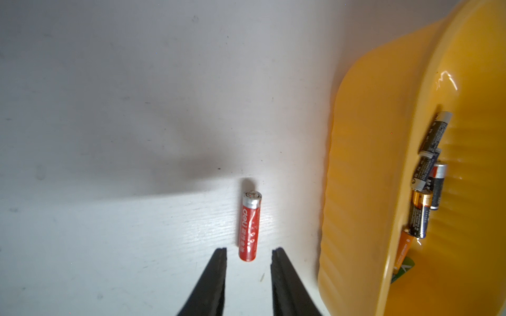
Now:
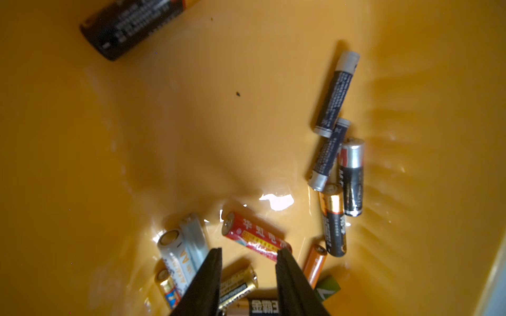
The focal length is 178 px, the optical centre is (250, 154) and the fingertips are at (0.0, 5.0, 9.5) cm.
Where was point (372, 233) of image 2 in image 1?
[443, 223]
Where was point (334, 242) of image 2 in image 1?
[421, 227]
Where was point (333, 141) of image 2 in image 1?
[432, 160]
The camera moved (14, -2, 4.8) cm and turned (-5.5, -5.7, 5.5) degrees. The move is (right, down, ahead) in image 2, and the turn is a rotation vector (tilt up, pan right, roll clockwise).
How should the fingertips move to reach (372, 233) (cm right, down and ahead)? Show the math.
In image 1: (443, 223)
Lens distortion: small
Corrected for the turn = (443, 223) rotated by (5.5, 5.7, -5.5) degrees = (485, 190)
Parallax in x = 485 - 372 = 113 px
Pixels from centre = 485 - 250 = 235 px
Depth = (focal length * move right - pixels from centre * move ahead) / parallax = (178 * 14 - 235 * 4.8) / 113 = (2492 - 1128) / 113 = 1364 / 113 = 12.1 cm
Right of the camera: about 8.4 cm
Down from the camera: about 5.0 cm
Offset = (right, down, depth) - fingertips = (8.4, 5.0, 12.1) - (0.0, 5.0, 9.5) = (8.4, 0.0, 2.6) cm
Between the fingers? no
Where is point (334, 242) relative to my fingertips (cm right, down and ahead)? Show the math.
In image 1: (421, 227)
Lens distortion: small
Corrected for the turn = (421, 227) rotated by (5.5, 5.7, -5.5) degrees = (458, 196)
Parallax in x = 458 - 334 = 124 px
Pixels from centre = 458 - 250 = 208 px
Depth = (focal length * move right - pixels from centre * move ahead) / parallax = (178 * 14 - 208 * 4.8) / 124 = (2492 - 998.4) / 124 = 1493.6 / 124 = 12.0 cm
Right of the camera: about 5.7 cm
Down from the camera: about 5.6 cm
Offset = (right, down, depth) - fingertips = (5.7, 5.6, 12.0) - (0.0, 5.0, 9.5) = (5.7, 0.6, 2.5) cm
Between the fingers? no
